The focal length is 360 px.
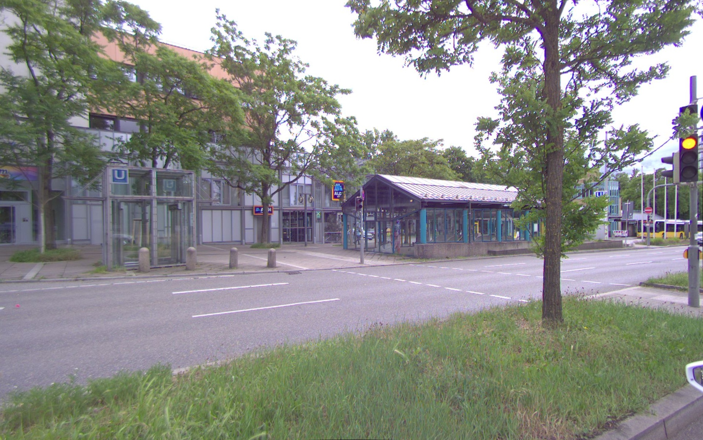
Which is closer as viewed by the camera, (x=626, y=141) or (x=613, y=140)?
(x=626, y=141)

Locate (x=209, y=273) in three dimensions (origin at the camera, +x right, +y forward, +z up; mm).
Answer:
(-4873, 12146, -1641)

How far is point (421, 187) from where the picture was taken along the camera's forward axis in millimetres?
20732

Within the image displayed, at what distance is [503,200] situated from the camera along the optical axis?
4.89 metres

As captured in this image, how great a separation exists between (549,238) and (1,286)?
1280cm

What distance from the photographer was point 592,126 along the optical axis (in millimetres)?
4228

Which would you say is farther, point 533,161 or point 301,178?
point 301,178

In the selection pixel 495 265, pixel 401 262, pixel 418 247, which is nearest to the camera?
pixel 495 265

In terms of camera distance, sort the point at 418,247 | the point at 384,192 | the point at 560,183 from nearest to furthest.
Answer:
1. the point at 560,183
2. the point at 418,247
3. the point at 384,192

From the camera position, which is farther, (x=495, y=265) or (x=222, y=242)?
(x=222, y=242)

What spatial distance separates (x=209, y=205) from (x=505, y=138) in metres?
26.9

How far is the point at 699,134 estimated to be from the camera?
6776 mm

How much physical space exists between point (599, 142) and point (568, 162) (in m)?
0.64

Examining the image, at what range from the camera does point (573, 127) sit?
4451 mm

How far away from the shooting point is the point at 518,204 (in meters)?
4.82

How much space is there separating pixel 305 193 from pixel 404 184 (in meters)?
14.9

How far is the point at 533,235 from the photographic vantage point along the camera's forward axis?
4705mm

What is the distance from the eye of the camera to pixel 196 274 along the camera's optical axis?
1184 cm

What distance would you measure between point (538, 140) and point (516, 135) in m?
0.34

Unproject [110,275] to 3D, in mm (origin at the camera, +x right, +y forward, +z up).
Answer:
(-7596, 11253, -1596)

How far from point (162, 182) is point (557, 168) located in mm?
15661

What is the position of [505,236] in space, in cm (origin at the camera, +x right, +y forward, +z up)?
(1005, 2387, -90)

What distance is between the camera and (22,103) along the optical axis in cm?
1468
